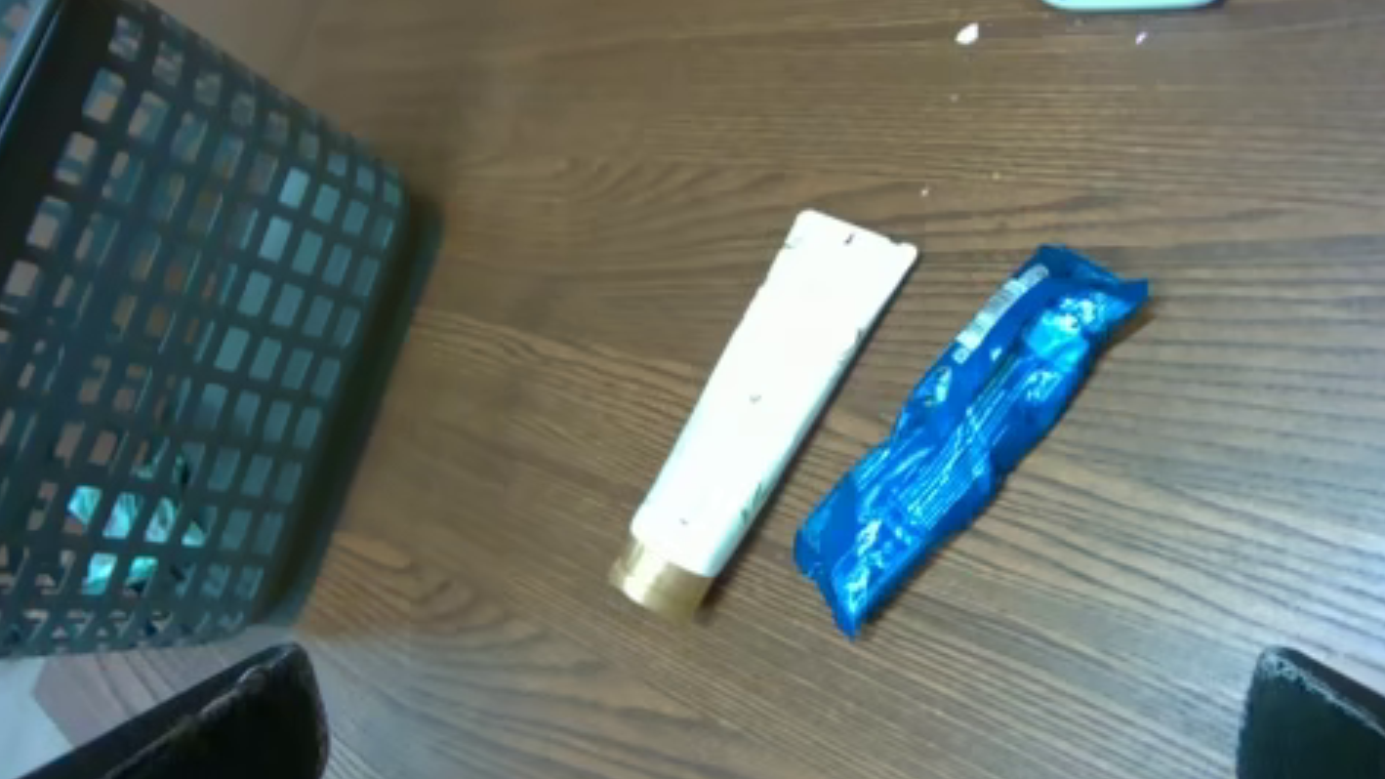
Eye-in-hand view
- If a scanner read this picture from top to bottom, which of the gold cap at (663,587) or the white tube would get scanned last?
- The gold cap.
- If you crop this photo from the top edge downward, is the white tube the last of the two to be cut away, compared with the gold cap at (663,587)?
- No.
